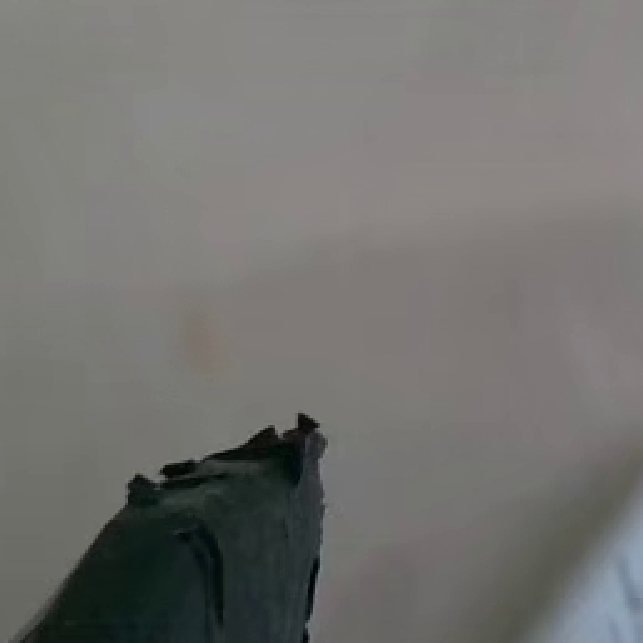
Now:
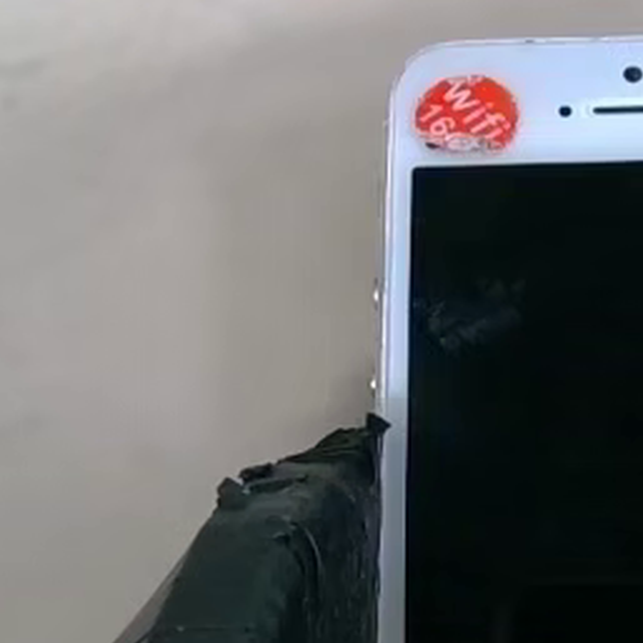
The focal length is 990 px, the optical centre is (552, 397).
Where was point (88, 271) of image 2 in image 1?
out of view
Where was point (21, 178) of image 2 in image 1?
out of view
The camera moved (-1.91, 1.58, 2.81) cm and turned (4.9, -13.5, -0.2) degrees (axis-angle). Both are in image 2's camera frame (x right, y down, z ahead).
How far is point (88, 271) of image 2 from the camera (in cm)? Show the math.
Same point in image 1: out of view, so can't triangulate
Depth by eye ≈ 11.5 cm
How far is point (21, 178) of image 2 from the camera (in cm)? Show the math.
Same point in image 1: out of view, so can't triangulate
Depth by eye ≈ 12.0 cm
